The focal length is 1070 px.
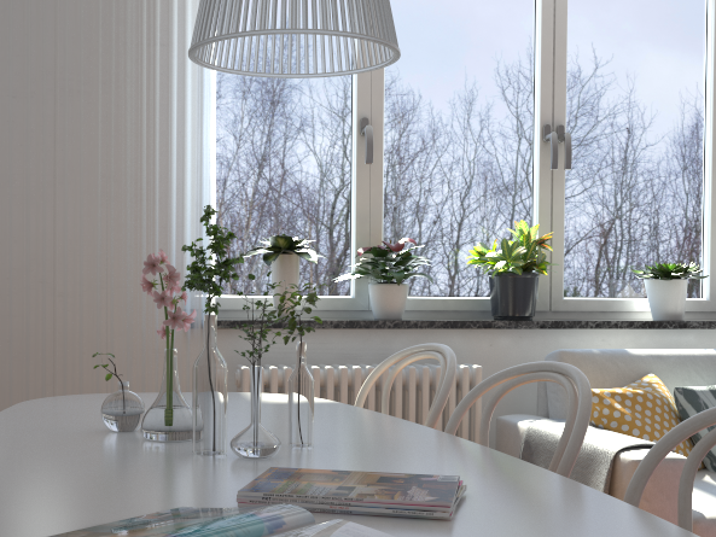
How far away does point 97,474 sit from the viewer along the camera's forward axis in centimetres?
155

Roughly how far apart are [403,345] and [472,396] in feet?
6.17

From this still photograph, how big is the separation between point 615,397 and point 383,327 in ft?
2.84

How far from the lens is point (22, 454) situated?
1720 millimetres

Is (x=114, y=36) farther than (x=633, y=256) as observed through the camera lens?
No

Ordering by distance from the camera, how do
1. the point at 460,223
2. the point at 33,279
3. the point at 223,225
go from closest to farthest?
the point at 33,279 → the point at 223,225 → the point at 460,223

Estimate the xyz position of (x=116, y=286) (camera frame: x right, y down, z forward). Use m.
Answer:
(-0.83, 0.06, 3.63)

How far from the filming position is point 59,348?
3.60 metres

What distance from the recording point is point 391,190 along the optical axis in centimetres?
426

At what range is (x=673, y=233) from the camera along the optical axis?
459 centimetres

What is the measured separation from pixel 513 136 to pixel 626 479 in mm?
1775

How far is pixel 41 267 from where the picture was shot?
11.8 feet

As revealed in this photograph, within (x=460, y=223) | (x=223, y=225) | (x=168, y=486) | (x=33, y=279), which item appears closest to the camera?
(x=168, y=486)

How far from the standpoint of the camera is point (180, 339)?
3688 mm

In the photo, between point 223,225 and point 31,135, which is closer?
point 31,135

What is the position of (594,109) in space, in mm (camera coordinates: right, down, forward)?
(955, -646, 4503)

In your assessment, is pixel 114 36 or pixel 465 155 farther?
pixel 465 155

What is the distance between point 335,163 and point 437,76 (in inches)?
21.5

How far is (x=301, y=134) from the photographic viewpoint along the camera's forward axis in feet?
13.7

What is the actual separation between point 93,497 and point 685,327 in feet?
10.9

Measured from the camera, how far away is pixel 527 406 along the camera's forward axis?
4.13 metres

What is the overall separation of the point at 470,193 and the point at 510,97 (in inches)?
16.7

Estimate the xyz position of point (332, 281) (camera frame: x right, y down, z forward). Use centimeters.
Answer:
(-10, 5, 419)
